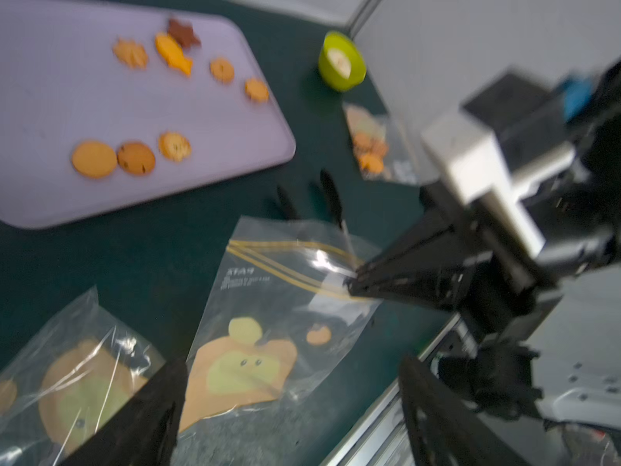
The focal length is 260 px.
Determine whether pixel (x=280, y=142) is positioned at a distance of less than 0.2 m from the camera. no
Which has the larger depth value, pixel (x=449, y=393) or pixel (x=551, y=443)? pixel (x=551, y=443)
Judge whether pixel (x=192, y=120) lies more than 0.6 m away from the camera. no
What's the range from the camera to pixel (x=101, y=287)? about 0.253 m
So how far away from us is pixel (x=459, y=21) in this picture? about 0.573 m
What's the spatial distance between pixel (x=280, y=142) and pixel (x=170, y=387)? about 0.408 m
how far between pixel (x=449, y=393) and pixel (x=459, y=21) about 0.737 m
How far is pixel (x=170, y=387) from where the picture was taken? about 0.082 m
